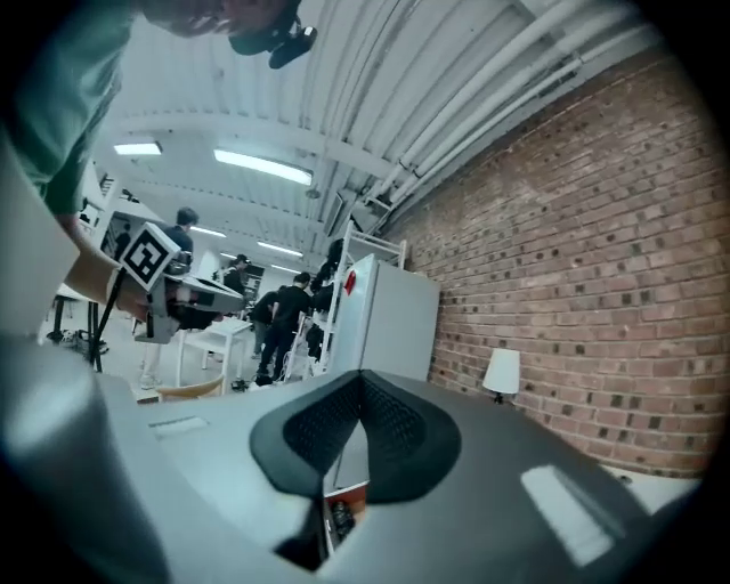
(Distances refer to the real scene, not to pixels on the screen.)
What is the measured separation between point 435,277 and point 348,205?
5.072 ft

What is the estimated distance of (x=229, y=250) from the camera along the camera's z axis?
3.84m

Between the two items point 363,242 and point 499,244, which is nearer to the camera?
point 499,244

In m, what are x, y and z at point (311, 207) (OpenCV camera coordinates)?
(-0.843, -1.347, 2.773)

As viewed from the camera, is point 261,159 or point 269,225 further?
point 269,225

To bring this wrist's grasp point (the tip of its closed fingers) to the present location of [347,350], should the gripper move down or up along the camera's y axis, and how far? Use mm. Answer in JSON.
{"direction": "down", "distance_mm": 320}

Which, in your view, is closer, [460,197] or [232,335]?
[460,197]

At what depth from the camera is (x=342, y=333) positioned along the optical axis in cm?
108.7

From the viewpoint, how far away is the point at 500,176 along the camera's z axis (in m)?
0.81

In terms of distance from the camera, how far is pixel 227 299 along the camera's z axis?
208 mm

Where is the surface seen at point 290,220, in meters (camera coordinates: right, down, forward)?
(-1.386, -1.265, 3.142)

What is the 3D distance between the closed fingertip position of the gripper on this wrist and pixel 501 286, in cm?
98.0

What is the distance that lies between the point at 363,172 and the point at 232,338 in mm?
2304

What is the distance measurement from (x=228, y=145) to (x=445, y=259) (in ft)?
9.24

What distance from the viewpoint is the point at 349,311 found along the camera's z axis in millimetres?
1059

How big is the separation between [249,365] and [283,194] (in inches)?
111.00

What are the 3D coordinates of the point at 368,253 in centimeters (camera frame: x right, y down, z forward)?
(8.4, -32.3, 175.9)

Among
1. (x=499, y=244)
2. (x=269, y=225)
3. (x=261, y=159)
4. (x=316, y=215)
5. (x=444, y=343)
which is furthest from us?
(x=269, y=225)

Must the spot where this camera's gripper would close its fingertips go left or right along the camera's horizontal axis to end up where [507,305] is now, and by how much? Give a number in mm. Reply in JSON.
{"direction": "right", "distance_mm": 730}

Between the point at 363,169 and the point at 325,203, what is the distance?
3.910ft

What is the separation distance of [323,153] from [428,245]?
137.4 cm

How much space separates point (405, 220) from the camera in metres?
1.90

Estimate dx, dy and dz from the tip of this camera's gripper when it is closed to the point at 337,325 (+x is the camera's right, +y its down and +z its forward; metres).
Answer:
(-0.172, 0.252, 1.161)

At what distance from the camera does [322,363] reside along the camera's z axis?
4.074 feet

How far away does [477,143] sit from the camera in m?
0.95

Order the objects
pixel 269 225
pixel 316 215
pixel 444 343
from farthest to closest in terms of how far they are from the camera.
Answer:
pixel 269 225 → pixel 316 215 → pixel 444 343

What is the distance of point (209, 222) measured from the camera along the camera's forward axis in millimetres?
3360
